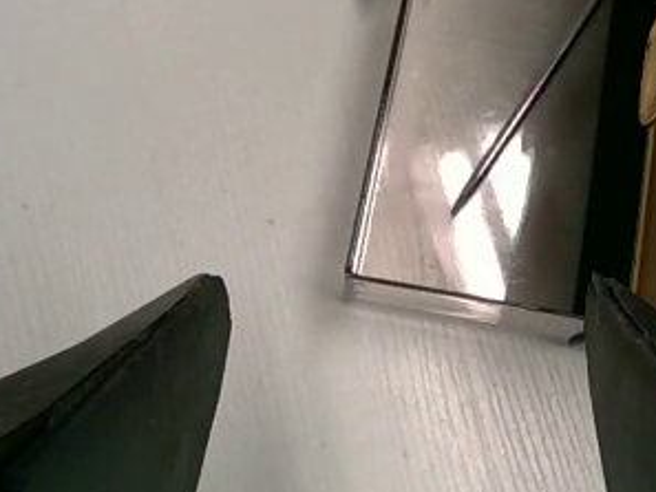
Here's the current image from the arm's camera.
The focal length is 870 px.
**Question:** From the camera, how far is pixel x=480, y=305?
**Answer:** Maybe 37.3 centimetres.

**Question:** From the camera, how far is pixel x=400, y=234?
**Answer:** Maybe 37.9 centimetres.

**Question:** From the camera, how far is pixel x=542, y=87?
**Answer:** Maybe 39.1 centimetres.

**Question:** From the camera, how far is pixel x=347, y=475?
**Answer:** Maybe 35.9 centimetres.

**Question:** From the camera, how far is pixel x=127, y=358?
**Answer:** Maybe 10.9 centimetres.

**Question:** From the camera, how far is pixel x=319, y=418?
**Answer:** Maybe 36.3 centimetres.

